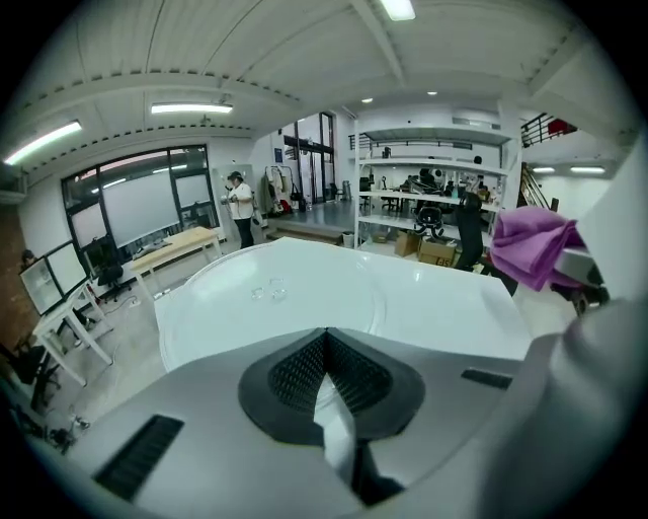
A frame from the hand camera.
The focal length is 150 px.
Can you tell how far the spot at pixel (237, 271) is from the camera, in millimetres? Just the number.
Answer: 247
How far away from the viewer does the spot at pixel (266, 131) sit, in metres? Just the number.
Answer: 3.212
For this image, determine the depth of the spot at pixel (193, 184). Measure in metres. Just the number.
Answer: 2.869
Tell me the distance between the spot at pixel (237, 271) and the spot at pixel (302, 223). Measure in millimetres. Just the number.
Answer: 3672
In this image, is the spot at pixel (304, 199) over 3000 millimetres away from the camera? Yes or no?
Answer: yes
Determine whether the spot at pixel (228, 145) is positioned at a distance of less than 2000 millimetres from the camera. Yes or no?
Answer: no
